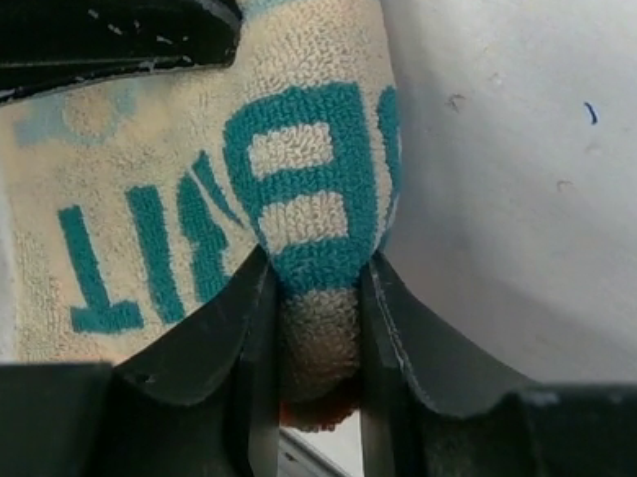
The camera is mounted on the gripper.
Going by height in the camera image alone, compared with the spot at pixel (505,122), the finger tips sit lower.
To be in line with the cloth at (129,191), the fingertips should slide 5 centimeters to the left.
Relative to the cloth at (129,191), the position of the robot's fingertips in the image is lower.
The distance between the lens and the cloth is 17 centimeters.
